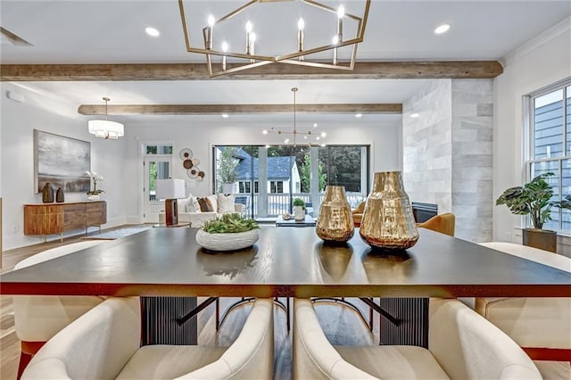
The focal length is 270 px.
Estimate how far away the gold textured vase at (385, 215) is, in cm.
124.9
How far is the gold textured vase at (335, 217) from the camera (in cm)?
142.4
